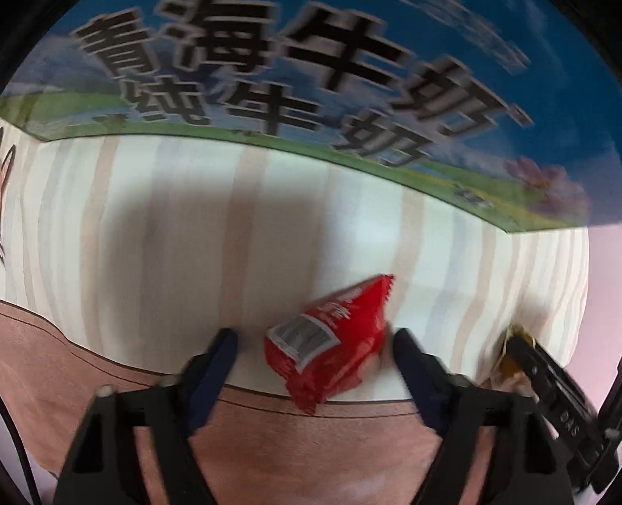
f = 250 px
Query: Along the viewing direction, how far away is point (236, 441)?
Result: 11.5 centimetres.
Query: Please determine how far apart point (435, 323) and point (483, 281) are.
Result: 4.7 centimetres.
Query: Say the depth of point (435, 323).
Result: 12.6 centimetres.
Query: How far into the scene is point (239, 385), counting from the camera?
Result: 11.4 centimetres.
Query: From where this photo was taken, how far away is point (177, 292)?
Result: 10.7 centimetres.
